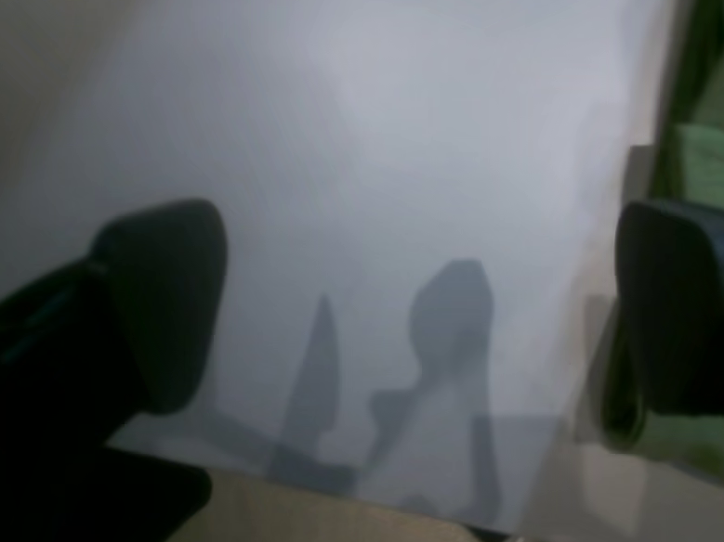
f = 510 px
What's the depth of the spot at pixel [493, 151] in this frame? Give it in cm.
Around 17.7cm

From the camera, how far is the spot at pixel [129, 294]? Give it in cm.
Around 7.5cm

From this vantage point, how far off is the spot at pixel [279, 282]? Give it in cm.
Around 19.3cm

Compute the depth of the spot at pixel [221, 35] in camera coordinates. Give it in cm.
Around 19.4cm

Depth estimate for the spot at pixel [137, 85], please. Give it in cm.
Around 20.1cm

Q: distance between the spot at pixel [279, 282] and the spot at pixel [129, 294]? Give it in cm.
Around 11.8cm

